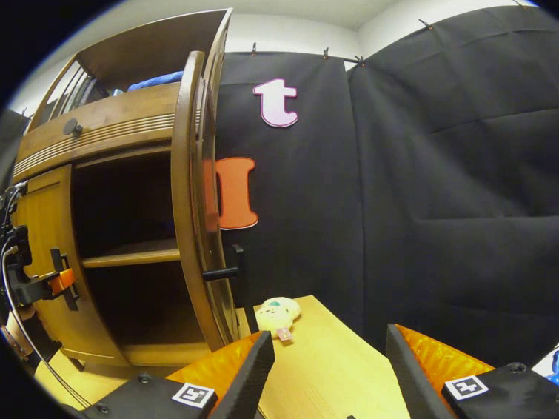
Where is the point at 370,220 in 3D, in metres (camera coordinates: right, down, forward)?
(0.421, 0.057, 1.034)

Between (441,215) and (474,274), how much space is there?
258mm

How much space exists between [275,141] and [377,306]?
1.001 meters

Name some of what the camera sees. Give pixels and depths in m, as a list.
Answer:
- small plush toy (278, 312): 0.742 m
- wooden table (328, 394): 0.368 m

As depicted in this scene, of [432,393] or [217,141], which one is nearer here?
[432,393]

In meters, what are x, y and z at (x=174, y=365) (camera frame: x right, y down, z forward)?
(-0.270, 0.390, 0.396)

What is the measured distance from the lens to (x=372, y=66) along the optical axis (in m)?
0.968

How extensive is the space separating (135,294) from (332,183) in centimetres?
100.4

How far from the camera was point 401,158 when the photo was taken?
0.847m

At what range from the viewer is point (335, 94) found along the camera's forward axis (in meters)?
1.070

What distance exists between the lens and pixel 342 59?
109.6 centimetres

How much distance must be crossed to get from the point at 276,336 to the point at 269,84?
1.218m

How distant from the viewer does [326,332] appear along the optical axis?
67.8 cm

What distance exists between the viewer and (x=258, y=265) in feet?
3.390

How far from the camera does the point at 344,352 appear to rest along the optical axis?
0.535 m

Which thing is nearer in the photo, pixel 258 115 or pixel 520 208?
pixel 520 208

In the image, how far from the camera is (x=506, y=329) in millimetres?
368
